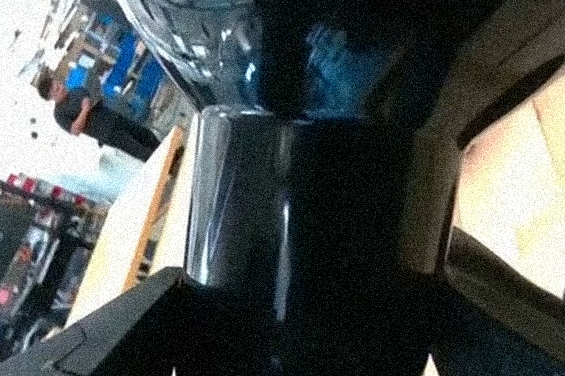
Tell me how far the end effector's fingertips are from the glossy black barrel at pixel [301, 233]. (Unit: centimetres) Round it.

4 cm.

